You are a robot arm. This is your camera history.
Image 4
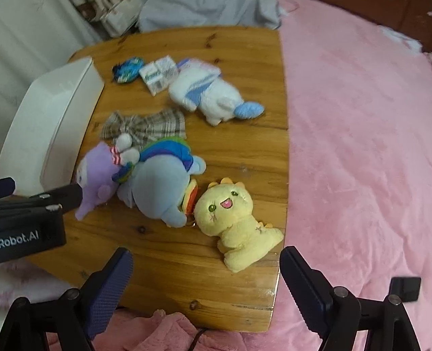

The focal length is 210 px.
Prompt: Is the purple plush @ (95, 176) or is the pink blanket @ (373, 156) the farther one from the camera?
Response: pink blanket

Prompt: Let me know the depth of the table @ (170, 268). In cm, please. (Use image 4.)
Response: 27.7

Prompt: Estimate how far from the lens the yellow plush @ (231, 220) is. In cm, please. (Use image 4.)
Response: 25.0

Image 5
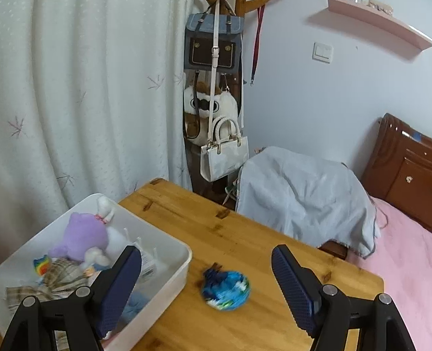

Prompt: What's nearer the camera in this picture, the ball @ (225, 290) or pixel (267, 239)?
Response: ball @ (225, 290)

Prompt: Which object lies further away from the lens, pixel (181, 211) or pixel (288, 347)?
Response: pixel (181, 211)

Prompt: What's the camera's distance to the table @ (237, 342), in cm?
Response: 23.2

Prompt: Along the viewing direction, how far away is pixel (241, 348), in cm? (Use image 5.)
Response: 22.3

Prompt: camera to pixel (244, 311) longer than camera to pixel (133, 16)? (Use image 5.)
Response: no

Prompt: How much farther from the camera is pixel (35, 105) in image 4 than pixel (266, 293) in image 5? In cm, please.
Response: 7.3

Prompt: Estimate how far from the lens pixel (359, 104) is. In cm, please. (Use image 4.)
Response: 54.7

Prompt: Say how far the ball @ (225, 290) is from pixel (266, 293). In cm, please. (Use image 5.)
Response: 8.6

